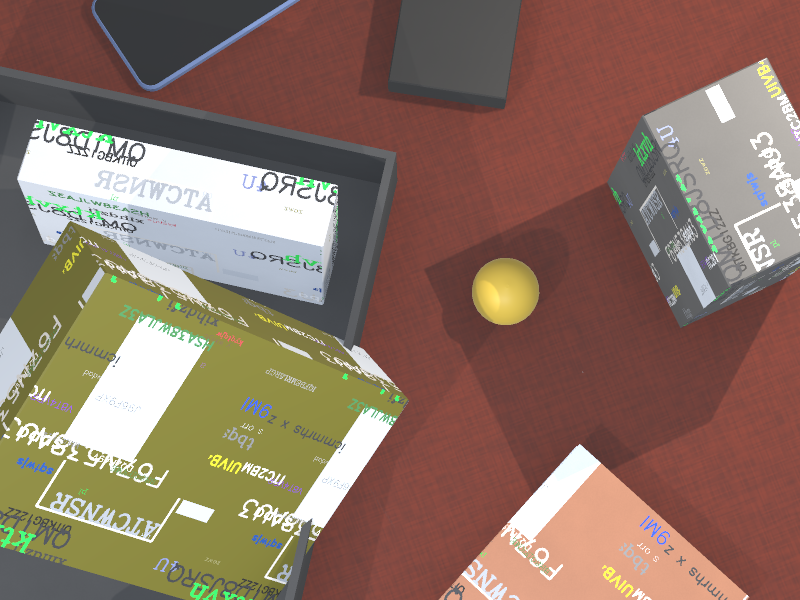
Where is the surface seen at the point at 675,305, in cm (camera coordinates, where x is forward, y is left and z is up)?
(102.9, -16.3, -0.3)

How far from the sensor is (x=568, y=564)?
3.301 feet

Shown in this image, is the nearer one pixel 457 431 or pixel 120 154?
pixel 120 154

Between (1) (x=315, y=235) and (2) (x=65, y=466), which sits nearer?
(2) (x=65, y=466)

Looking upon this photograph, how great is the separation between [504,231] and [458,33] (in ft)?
0.402

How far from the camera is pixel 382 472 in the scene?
1034 millimetres

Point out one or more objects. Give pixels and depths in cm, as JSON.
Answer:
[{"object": "box", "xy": [715, 191], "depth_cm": 89.2}]

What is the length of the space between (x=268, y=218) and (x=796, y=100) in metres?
0.344

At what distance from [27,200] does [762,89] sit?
1.344 ft

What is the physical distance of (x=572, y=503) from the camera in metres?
1.011

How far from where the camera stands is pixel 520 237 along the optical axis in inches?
41.50

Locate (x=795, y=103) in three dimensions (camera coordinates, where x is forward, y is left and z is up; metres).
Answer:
(1.065, -0.242, 0.120)

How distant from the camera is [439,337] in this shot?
3.430ft

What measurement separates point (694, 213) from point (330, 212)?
200mm

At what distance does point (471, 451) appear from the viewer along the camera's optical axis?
103.5 centimetres

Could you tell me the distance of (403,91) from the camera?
41.80 inches

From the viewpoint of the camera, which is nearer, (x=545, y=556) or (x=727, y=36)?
(x=545, y=556)

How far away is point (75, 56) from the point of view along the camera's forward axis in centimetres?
107.2
